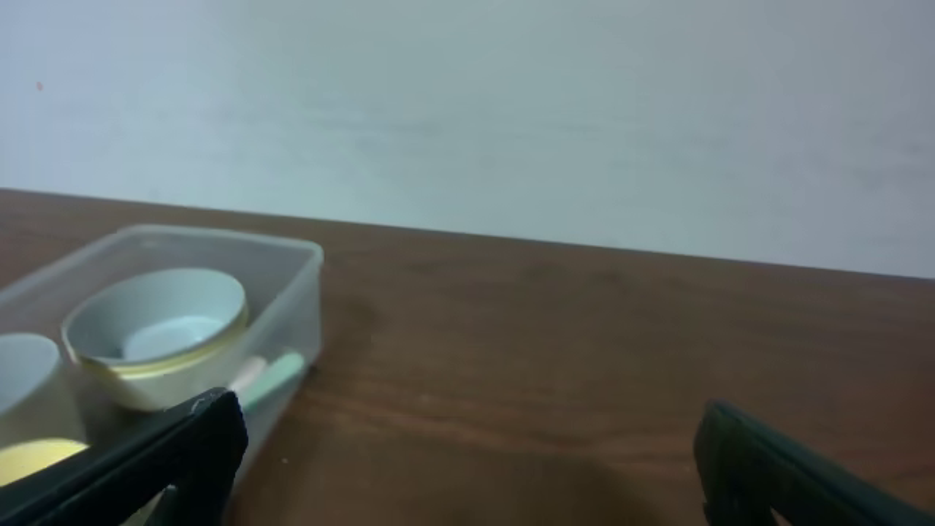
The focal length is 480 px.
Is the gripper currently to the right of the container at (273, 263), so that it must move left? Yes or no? yes
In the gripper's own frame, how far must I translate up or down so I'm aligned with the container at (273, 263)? 3.6 inches down
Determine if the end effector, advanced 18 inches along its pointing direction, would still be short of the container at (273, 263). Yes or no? no
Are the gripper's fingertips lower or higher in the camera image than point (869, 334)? lower
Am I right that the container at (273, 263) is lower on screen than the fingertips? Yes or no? no
